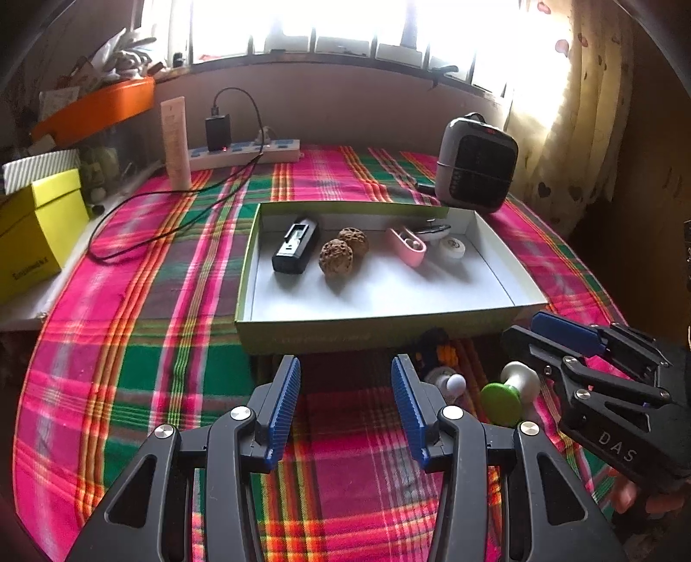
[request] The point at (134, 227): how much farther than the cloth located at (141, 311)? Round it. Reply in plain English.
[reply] Depth difference is 8 cm.
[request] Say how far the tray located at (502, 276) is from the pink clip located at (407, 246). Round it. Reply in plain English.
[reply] I get 11 cm.
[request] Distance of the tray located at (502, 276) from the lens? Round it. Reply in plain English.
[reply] It's roughly 24 cm from the lens.
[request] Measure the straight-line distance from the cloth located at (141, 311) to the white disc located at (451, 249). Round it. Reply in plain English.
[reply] It comes to 29 cm.
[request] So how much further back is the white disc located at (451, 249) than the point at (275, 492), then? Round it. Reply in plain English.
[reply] My estimate is 13 cm.
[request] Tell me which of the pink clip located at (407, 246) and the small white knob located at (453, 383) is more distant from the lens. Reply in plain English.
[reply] The pink clip is the more distant one.
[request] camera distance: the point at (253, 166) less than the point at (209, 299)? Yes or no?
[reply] no
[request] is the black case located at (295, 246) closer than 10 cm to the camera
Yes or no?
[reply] no
